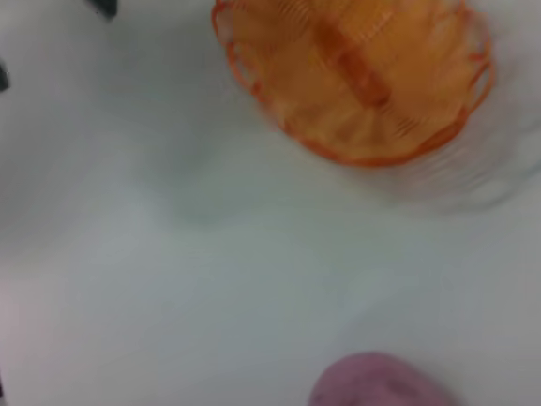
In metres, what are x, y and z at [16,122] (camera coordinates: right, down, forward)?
(-0.169, -0.054, 0.387)

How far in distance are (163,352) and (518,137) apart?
0.217 meters

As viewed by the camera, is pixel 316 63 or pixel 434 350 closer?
pixel 434 350

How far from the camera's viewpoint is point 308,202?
12.29 inches

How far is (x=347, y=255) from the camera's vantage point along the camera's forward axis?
295mm

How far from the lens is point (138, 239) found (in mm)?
330

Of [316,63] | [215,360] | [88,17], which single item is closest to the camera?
[215,360]

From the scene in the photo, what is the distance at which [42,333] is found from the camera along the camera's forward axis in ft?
1.061

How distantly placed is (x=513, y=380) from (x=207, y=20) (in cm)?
28.0

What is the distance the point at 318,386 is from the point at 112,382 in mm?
115

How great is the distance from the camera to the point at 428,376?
0.866 feet

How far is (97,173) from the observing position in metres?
0.355

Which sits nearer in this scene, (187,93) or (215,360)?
(215,360)

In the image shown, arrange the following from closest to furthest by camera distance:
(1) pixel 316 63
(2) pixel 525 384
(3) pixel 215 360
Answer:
1. (2) pixel 525 384
2. (3) pixel 215 360
3. (1) pixel 316 63

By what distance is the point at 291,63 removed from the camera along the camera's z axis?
0.338 meters

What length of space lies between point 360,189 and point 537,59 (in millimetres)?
120

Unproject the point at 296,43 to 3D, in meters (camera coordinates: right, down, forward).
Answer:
(0.016, -0.095, 0.342)

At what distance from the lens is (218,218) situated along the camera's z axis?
1.057ft

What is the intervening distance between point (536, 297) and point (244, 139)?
0.584ft

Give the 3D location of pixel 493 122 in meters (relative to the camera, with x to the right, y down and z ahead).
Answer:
(0.119, -0.043, 0.302)

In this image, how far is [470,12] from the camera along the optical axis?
0.327 metres

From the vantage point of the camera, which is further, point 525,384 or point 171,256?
point 171,256

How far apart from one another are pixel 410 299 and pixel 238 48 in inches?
6.92
